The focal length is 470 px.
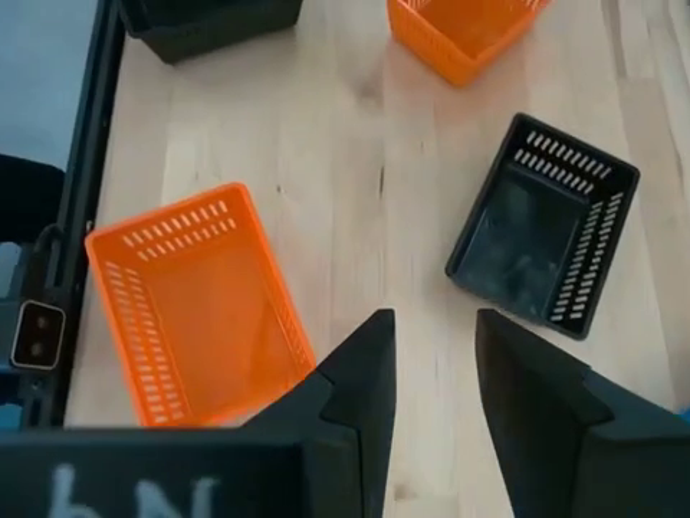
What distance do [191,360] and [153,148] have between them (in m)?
0.182

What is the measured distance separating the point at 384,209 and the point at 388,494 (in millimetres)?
221

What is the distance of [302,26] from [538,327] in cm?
35.0

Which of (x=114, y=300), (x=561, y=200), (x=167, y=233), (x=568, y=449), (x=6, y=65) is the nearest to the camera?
(x=568, y=449)

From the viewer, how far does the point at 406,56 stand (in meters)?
0.443

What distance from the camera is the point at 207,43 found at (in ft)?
1.391

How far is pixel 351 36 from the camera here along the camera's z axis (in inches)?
17.61

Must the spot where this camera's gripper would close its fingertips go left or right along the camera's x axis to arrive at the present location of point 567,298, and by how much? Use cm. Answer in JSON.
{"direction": "right", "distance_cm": 15.9}

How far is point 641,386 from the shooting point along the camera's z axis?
35.7 centimetres

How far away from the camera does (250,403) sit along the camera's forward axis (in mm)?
345

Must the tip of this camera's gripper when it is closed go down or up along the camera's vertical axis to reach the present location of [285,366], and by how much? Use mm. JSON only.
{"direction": "down", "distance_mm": 62}

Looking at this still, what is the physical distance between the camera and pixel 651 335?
0.370 metres

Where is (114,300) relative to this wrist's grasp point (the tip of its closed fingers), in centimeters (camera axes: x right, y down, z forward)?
(-16.8, 0.8, 20.5)

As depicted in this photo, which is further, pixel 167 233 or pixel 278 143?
pixel 278 143

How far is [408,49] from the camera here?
44.5 cm

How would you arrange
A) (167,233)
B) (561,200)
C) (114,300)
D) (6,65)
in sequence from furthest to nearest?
1. (6,65)
2. (561,200)
3. (167,233)
4. (114,300)

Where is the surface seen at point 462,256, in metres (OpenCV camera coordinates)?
(0.096, -0.002, 0.373)

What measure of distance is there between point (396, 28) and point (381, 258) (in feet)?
0.727

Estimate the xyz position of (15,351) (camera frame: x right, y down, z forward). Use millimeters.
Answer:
(-203, 58, 302)

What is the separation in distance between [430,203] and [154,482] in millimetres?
380

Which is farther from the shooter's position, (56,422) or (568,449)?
(56,422)

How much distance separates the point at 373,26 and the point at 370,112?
0.098m

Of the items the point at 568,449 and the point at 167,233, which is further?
the point at 167,233

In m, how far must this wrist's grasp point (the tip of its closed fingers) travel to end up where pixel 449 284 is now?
0.279

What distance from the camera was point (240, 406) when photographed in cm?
34.4

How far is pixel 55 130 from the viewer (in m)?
1.251

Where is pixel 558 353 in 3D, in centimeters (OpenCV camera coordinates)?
(3.8, 1.7, 7.9)
